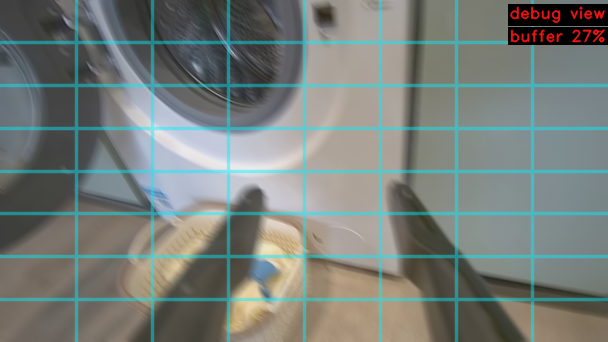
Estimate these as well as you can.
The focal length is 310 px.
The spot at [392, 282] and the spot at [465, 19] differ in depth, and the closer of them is the spot at [465, 19].
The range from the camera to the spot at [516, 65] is 0.285 m.
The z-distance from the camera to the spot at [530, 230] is 0.400 m.
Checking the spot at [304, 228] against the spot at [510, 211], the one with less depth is the spot at [510, 211].
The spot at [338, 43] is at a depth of 0.358 m.
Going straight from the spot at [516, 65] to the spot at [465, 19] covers 0.071 m.
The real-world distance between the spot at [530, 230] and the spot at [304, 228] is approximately 0.366 m.
